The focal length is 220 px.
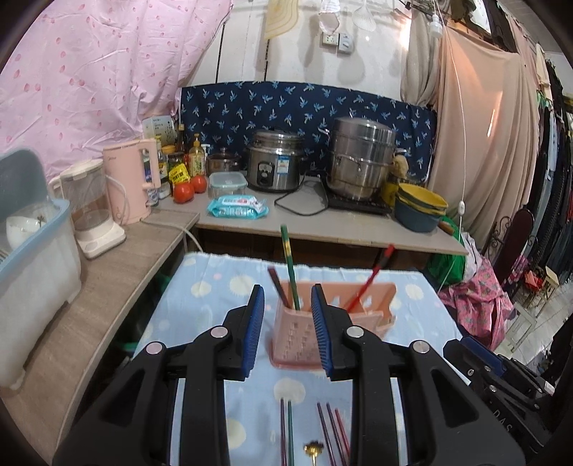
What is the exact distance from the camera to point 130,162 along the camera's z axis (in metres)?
0.485

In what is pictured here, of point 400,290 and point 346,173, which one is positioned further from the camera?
point 346,173

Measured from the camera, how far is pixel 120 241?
45.3 cm

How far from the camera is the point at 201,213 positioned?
711 mm

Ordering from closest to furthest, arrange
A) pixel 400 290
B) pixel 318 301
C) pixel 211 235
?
pixel 318 301 → pixel 400 290 → pixel 211 235

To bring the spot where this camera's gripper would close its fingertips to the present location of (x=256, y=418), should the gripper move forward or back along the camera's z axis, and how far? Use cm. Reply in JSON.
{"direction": "forward", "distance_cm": 9.8}

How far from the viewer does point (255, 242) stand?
80.3 cm

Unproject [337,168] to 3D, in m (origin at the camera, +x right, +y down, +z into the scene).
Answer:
(0.199, -0.254, 0.834)

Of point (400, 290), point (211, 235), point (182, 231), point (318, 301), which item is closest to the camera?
point (318, 301)

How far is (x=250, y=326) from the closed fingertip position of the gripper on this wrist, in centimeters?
4.8

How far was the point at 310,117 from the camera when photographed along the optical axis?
101.4 centimetres

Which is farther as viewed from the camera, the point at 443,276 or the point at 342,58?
the point at 342,58

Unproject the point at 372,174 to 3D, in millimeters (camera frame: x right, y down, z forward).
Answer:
(335, -228, 796)

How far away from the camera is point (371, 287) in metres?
0.321

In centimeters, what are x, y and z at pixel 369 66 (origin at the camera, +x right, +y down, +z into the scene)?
(47.4, -95.5, 93.9)

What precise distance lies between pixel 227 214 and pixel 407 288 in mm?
591

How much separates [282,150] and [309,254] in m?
0.429

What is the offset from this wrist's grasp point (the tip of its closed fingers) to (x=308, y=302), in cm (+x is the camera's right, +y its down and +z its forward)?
(3.2, 6.9, 18.5)

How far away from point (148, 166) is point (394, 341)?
793mm

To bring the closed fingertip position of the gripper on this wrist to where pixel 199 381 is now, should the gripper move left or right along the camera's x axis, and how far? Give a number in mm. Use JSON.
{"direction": "left", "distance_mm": 26}

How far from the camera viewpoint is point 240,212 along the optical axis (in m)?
0.706

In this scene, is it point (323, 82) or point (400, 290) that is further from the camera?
point (323, 82)

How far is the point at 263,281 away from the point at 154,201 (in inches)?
21.88

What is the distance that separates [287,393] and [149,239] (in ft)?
1.596

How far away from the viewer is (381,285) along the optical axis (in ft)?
1.056

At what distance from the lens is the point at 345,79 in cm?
99.2

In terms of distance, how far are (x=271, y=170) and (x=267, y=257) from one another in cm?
35.2
